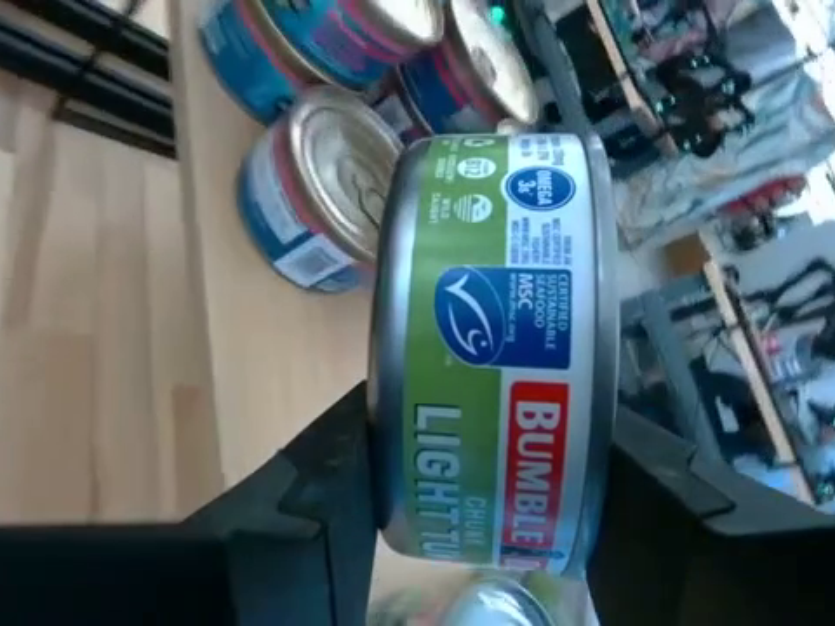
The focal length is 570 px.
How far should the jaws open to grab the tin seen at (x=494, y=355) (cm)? Just about 3.5 centimetres.
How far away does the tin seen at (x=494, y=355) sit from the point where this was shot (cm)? Estimated at 7.8 centimetres.
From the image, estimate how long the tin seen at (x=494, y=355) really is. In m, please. 0.070 metres.
